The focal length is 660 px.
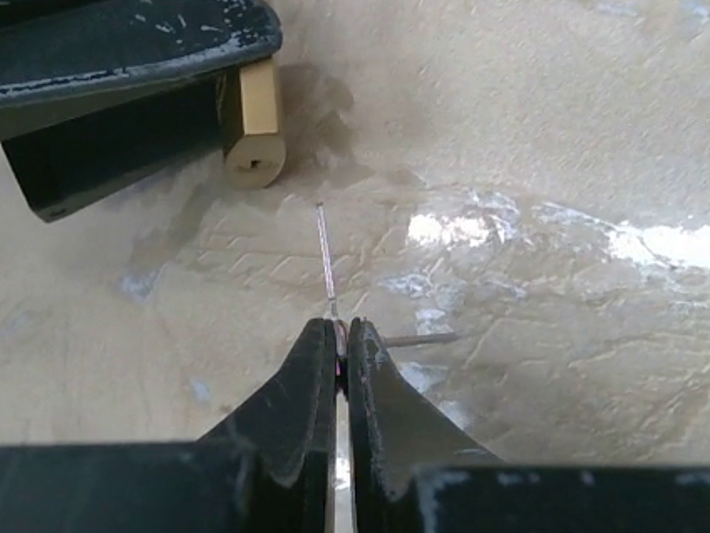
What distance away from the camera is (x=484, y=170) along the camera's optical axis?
0.182 meters

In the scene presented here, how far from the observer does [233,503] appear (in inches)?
1.41

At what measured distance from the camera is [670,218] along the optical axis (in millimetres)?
159

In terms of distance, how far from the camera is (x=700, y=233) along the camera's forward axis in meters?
0.155

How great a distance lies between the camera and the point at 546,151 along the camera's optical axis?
17.4cm

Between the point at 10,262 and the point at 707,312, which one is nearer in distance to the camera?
the point at 707,312

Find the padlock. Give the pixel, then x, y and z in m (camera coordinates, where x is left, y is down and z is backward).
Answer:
(252, 121), at (0.024, -0.034, -0.156)

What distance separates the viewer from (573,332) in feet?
0.544

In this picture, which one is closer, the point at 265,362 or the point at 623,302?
the point at 623,302

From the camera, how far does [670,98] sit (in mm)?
162

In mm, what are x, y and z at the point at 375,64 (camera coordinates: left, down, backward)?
(-6, -62, -202)

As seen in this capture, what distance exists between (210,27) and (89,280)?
0.134 m

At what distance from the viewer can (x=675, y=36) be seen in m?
0.163

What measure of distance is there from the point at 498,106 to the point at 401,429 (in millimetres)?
123

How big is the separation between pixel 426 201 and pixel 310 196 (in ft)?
0.128

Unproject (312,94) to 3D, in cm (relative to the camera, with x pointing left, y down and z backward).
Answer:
(1.4, -5.5, -21.1)

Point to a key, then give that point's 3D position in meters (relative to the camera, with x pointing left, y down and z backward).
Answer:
(327,263), at (0.008, -0.001, -0.198)

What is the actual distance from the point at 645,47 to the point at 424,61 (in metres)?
0.061

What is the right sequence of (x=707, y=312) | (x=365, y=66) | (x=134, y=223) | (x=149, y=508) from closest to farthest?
(x=149, y=508) → (x=707, y=312) → (x=365, y=66) → (x=134, y=223)
